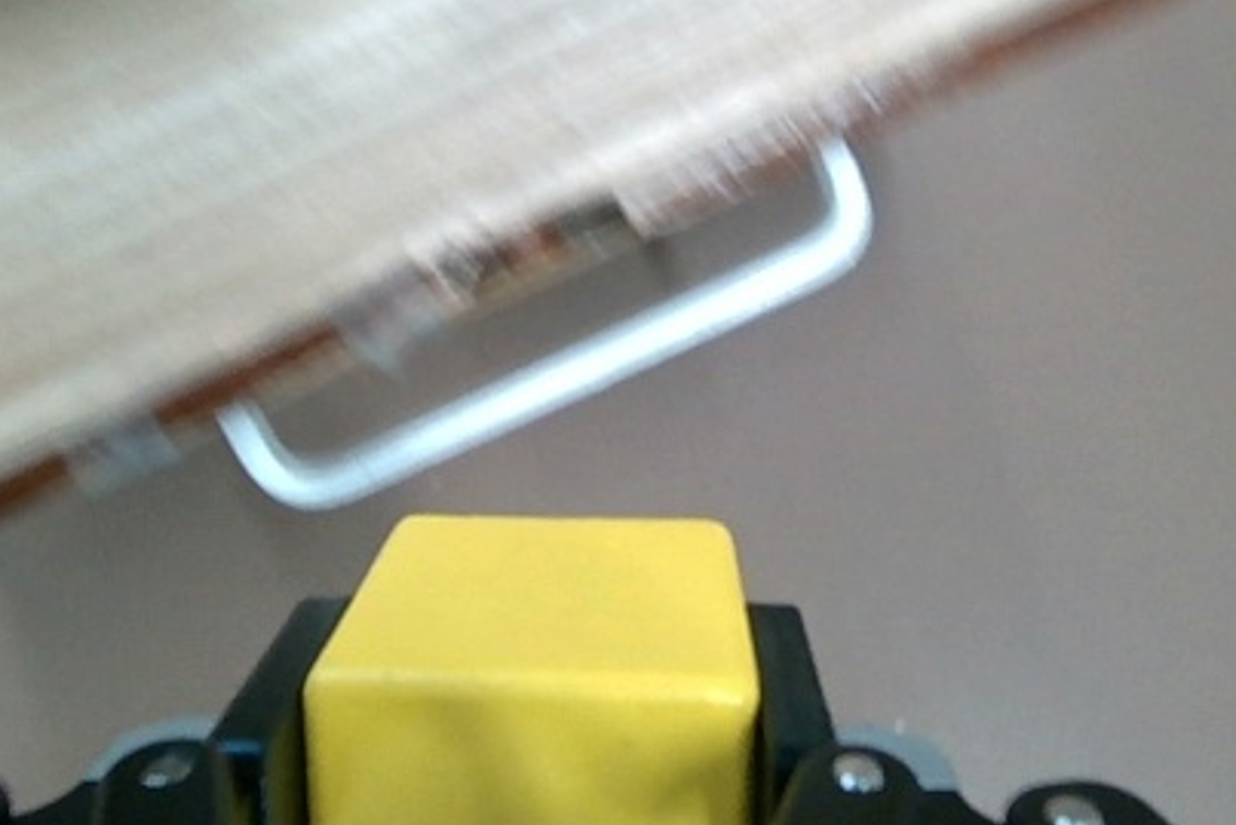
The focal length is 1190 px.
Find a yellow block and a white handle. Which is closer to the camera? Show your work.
Yellow block: pixel (535, 694), depth ≈ 12.9 cm
White handle: pixel (820, 256), depth ≈ 31.5 cm
Depths: 12.9 < 31.5
Answer: yellow block
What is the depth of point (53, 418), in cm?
25.8
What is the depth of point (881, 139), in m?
0.46
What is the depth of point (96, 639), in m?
0.43
